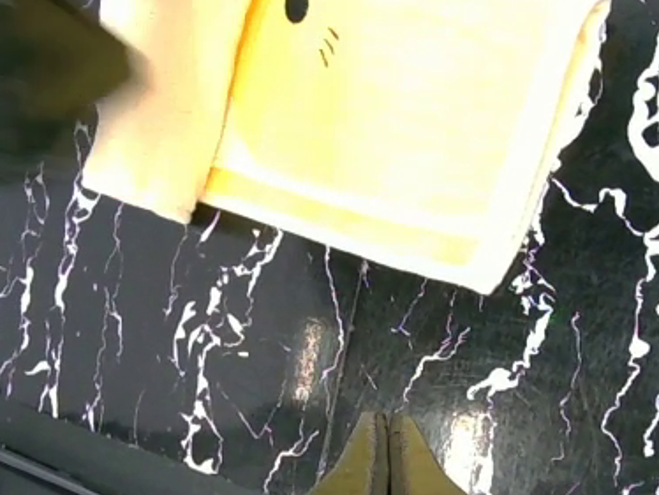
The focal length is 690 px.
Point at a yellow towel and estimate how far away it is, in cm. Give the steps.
Location: (392, 111)
Endpoints: (147, 71), (559, 141)
Apparent size = √((559 − 147)² + (141 − 71)²) = 418 px
Real size ≈ 19.1 cm
Depth = focal length × real size ÷ apparent size = 690 × 19.1 ÷ 418 = 31.5 cm
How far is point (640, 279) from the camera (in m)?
0.264
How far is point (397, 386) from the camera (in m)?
0.308
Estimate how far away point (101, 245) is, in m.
0.405
